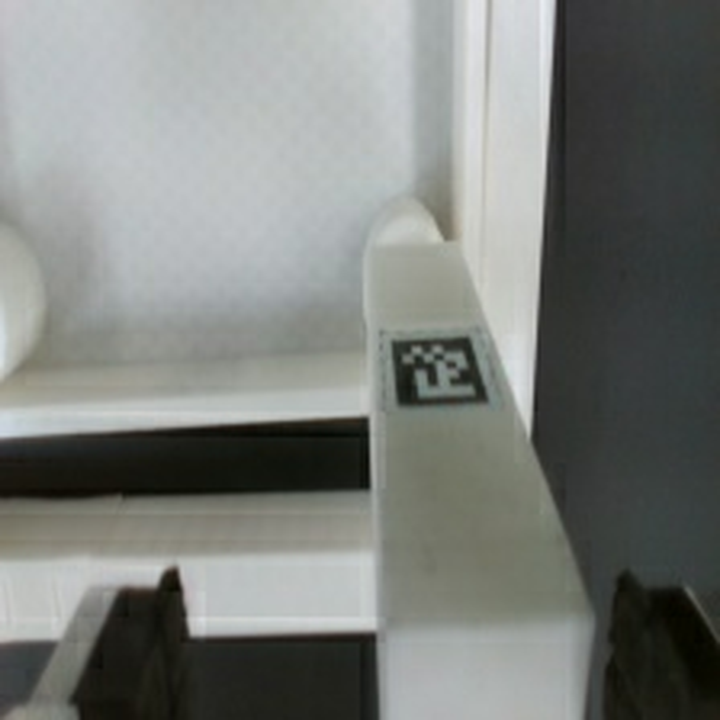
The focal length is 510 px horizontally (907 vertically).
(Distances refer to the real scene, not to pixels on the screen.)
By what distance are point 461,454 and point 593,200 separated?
0.14 meters

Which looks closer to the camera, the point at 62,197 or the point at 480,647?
the point at 480,647

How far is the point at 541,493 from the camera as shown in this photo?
0.09 m

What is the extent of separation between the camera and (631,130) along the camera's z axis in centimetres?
19.8

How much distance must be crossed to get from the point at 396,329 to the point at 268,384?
0.256 ft

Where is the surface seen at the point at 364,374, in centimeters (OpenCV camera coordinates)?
(0.0, 0.4, 19.5)

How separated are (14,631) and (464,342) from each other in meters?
0.20

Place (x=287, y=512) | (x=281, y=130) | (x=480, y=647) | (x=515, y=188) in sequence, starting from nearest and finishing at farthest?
(x=480, y=647) → (x=515, y=188) → (x=281, y=130) → (x=287, y=512)

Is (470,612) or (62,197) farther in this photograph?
(62,197)

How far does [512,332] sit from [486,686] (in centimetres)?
11.9

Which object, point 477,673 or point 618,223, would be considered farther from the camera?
point 618,223

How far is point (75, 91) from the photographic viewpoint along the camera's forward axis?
193mm

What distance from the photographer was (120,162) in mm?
198

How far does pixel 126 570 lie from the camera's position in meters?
0.20

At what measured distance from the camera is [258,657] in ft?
0.79

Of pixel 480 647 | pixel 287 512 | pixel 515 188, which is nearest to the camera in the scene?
pixel 480 647

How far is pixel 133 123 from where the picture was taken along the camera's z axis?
195mm

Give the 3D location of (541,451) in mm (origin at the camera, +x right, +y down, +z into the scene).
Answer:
(77, 24, 222)

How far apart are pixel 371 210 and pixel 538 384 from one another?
8.3 centimetres

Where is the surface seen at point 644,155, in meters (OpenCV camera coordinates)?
(0.110, -0.044, 0.200)

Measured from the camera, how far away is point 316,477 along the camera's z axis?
0.22 m

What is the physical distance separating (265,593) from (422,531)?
133 millimetres

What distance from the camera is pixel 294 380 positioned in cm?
19.4
